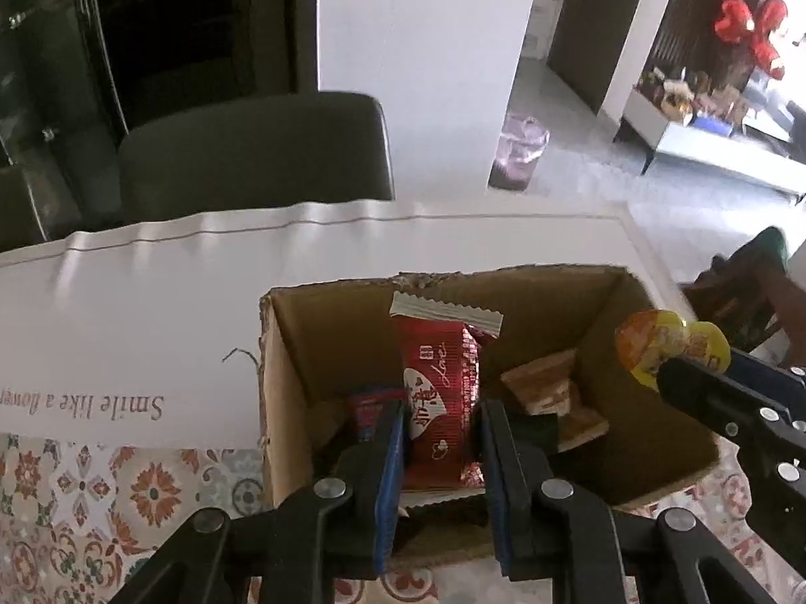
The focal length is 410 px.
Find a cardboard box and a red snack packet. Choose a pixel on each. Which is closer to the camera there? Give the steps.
Cardboard box: pixel (327, 335), depth ≈ 24.4 cm
Red snack packet: pixel (438, 345), depth ≈ 11.3 cm
Compare the depths: 11.3 < 24.4
Answer: red snack packet
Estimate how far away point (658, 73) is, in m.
1.745
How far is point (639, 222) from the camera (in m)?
1.739
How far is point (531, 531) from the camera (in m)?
0.069
